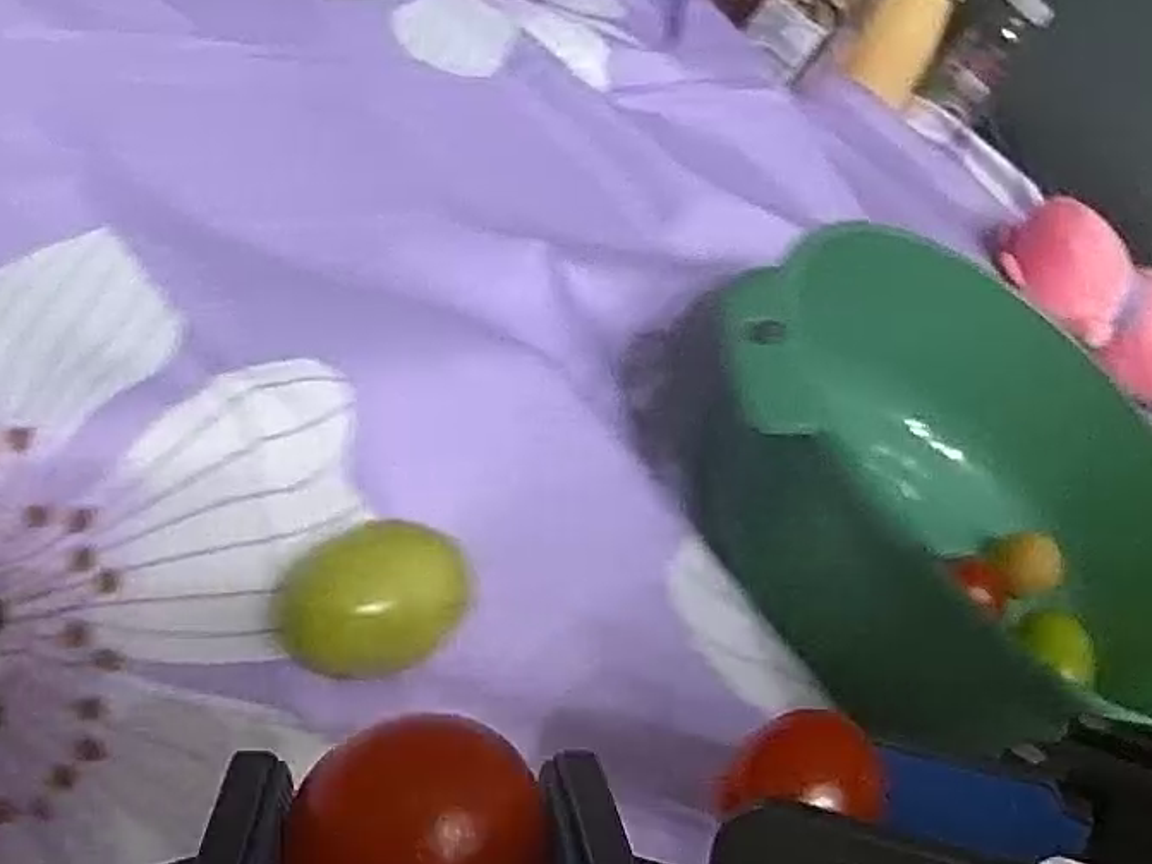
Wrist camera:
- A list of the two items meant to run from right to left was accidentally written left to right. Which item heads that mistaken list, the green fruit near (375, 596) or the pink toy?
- The green fruit.
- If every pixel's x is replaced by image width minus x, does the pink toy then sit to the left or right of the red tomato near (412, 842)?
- Left.
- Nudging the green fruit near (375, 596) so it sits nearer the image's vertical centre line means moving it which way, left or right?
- Right.
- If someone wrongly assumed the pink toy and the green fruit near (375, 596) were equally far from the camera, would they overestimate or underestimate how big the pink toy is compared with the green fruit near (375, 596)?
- Underestimate.
